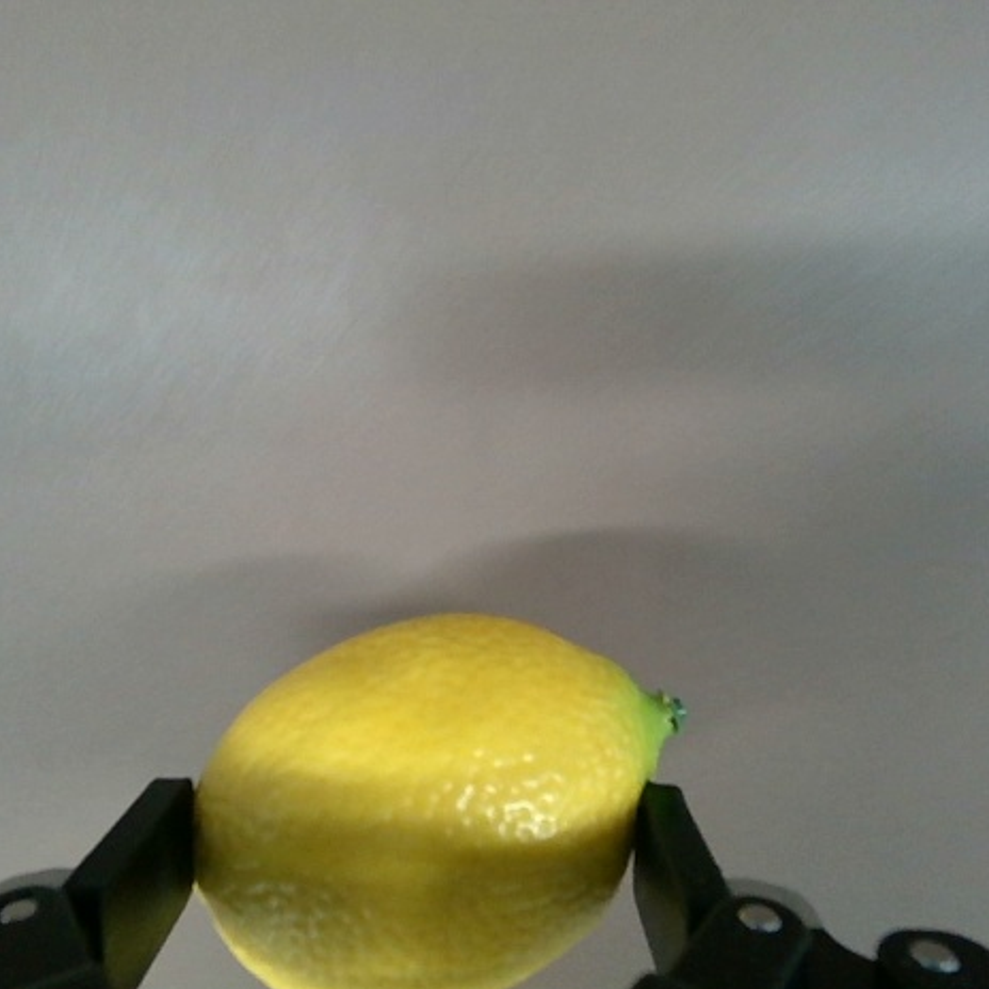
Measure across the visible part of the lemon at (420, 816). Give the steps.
Actual size ≈ 7.1 cm
Endpoints: (234, 723), (601, 907)
Size in pixels = sqrt((601 - 234)^2 + (907 - 723)^2) = 411 px
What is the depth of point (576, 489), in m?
0.206
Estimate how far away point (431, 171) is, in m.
0.186
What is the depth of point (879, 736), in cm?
22.3
